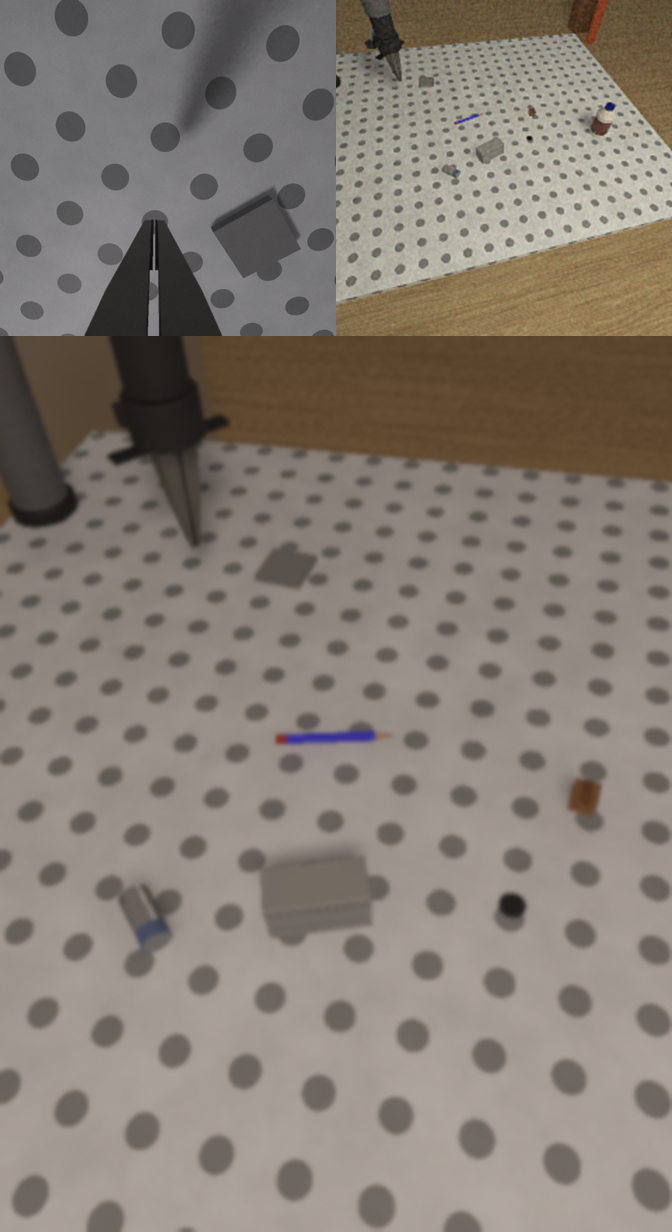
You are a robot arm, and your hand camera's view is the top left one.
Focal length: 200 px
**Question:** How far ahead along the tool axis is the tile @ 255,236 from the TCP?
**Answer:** Around 4.3cm to go.

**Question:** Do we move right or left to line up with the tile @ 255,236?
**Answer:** Right!

